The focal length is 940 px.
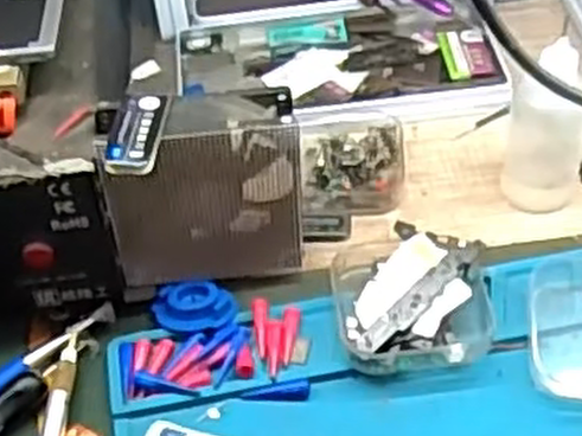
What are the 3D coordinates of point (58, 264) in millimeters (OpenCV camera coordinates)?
(-96, 20, 390)

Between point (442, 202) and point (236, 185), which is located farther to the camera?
point (442, 202)

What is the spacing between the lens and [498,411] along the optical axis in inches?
14.59

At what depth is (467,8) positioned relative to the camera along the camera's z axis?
1.824 ft

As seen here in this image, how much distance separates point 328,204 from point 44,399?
16.4 cm

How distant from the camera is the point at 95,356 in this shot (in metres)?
0.402

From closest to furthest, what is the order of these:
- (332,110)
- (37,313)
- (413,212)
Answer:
1. (37,313)
2. (413,212)
3. (332,110)

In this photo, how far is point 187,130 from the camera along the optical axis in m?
0.375

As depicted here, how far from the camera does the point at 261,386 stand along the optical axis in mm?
381

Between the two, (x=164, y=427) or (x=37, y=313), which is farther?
(x=37, y=313)

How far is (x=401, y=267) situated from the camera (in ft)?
1.312

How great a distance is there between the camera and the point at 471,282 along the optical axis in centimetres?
39.0

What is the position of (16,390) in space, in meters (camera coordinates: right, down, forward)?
(-0.112, 0.070, 0.379)

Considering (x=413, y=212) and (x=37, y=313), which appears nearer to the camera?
(x=37, y=313)

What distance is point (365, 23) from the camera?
563mm

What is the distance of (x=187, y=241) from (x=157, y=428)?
0.086 m

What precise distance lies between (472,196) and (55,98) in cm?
20.3

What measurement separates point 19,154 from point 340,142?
6.47 inches

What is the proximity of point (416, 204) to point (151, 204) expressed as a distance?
138 millimetres

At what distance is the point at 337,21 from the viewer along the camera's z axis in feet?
1.849

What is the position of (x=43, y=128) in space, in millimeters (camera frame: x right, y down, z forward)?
(-100, -36, 382)

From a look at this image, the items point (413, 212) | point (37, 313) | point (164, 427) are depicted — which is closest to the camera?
point (164, 427)

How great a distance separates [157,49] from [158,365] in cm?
23.3
